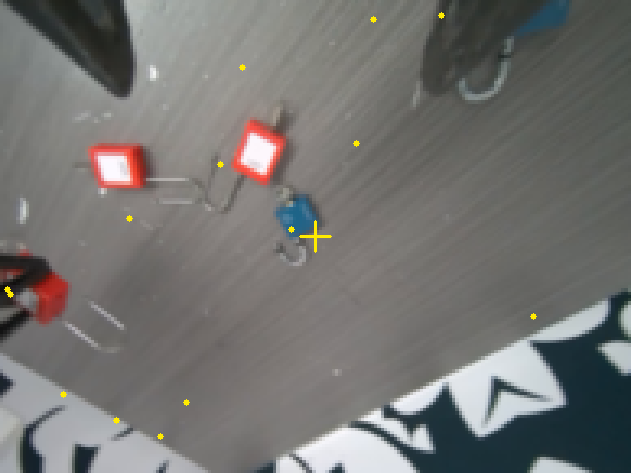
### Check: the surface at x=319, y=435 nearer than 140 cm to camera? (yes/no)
yes

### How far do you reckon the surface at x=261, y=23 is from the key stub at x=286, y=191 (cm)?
~14 cm

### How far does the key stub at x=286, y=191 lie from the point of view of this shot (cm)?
~32 cm

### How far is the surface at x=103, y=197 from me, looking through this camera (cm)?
~32 cm

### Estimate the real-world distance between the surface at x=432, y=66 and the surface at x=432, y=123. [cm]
~22 cm

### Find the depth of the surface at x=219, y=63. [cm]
~27 cm

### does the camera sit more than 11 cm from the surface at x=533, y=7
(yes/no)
no

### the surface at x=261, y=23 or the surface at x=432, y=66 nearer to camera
the surface at x=432, y=66

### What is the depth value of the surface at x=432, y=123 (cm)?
~30 cm

